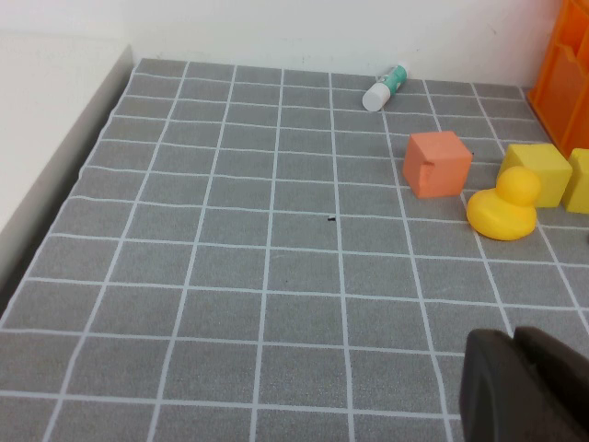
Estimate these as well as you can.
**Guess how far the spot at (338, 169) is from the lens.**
Roughly 49.3 cm

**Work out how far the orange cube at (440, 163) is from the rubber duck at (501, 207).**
Roughly 6.1 cm

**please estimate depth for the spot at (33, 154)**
Roughly 46.4 cm

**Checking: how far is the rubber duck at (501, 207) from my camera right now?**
Roughly 42.4 cm

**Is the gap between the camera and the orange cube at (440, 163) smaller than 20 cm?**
No

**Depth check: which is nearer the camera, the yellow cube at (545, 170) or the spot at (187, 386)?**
The spot at (187, 386)

